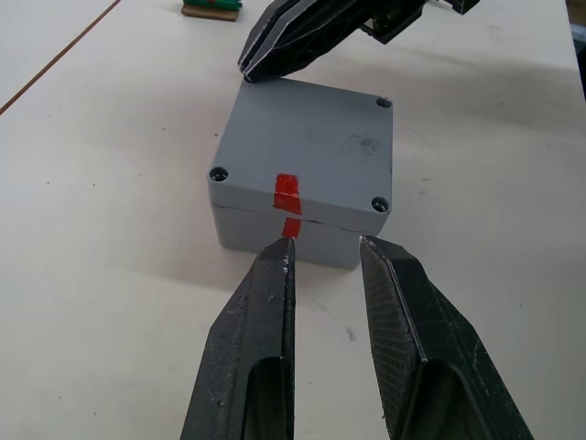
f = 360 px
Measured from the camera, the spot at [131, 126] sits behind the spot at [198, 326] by 6 centimetres.
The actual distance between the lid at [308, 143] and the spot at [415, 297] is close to 10 centimetres.
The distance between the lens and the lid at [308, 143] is 16 centimetres.
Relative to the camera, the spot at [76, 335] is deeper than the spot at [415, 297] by 9 centimetres.
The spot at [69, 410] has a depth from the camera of 14 centimetres.
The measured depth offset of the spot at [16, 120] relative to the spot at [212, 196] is 7 centimetres.
